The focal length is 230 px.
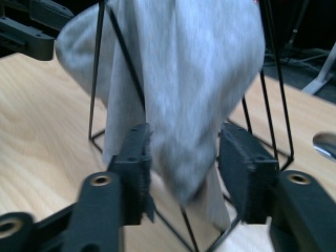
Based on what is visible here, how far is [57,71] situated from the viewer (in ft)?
1.35

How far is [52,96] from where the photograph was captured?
1.165 feet

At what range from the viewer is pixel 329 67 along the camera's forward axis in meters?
1.37

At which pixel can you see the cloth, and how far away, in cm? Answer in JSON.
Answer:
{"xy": [179, 79], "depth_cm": 13.9}

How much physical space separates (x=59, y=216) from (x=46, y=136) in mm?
267

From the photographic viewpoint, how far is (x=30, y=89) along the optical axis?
1.219 ft

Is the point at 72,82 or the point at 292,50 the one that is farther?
the point at 292,50

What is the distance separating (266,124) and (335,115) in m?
0.10

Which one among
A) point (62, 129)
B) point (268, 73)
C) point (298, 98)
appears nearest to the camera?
point (62, 129)

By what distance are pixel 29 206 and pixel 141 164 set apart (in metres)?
0.21

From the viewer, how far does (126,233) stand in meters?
0.21

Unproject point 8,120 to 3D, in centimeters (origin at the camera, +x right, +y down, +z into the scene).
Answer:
(-22.7, -0.8, 31.9)

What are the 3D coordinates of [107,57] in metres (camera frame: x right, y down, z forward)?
(-0.046, -0.053, 0.174)

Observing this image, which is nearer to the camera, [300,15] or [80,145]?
[80,145]

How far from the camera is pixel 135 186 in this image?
0.241 ft

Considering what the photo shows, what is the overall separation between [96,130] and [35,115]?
10.3 cm

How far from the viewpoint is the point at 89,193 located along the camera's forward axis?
61mm

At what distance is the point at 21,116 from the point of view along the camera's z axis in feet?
1.06
